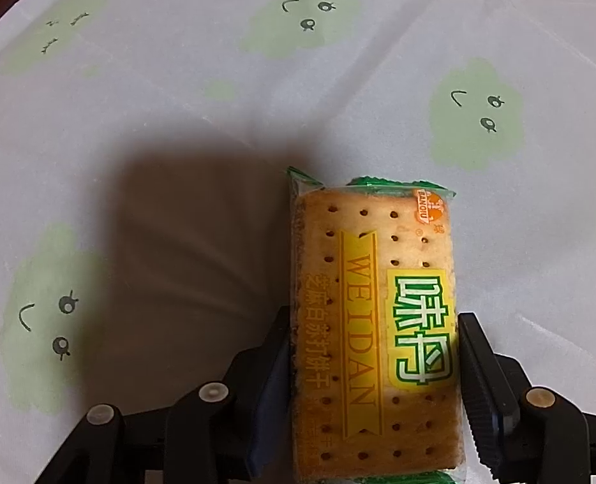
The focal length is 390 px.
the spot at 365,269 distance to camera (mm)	109
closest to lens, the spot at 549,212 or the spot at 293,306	spot at 293,306
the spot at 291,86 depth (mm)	150
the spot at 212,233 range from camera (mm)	131
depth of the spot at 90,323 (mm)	120
